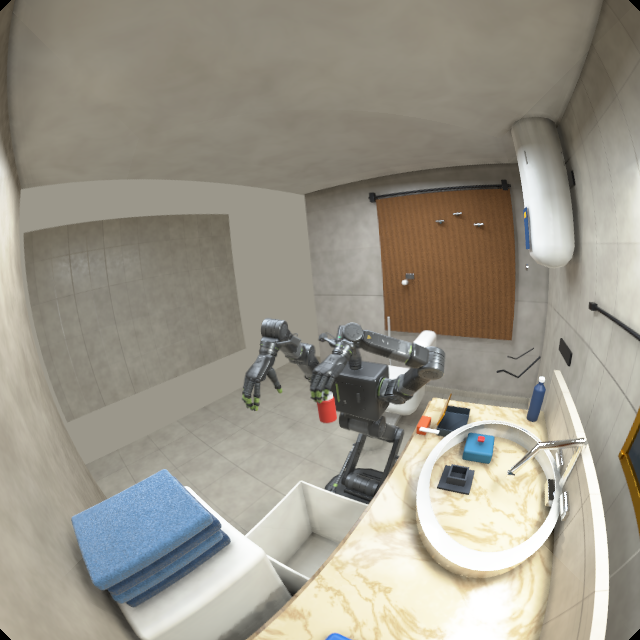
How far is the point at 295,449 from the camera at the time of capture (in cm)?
237.5

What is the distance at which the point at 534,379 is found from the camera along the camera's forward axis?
232.1 centimetres

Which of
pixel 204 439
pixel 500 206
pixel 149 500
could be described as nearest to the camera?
pixel 149 500

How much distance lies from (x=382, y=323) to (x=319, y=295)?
3.311 feet

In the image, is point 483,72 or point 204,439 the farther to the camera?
point 204,439

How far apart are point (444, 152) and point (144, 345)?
15.911 ft

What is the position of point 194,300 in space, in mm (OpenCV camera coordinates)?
(-2291, -356, 4521)

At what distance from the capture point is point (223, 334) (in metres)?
5.103

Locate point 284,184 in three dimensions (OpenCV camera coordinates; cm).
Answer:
(-42.7, -163.0, 292.5)

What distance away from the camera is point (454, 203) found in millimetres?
2399

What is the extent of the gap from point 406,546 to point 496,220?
279.8 cm

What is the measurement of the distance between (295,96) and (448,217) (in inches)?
80.32

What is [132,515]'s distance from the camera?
0.489 m

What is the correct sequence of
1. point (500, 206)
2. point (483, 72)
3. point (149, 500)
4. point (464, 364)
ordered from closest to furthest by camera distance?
point (149, 500) < point (483, 72) < point (500, 206) < point (464, 364)

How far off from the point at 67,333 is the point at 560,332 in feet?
18.974

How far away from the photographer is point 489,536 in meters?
0.529

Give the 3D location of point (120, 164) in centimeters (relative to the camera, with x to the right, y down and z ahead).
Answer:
(-148.1, -115.5, 136.1)

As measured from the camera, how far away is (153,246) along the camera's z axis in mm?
3756

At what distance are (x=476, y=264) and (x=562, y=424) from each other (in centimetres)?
210.1

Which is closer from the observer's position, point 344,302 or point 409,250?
point 409,250

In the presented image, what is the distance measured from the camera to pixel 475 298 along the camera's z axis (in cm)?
253.0

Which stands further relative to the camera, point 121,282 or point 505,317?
point 121,282

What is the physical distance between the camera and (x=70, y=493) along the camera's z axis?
646 mm
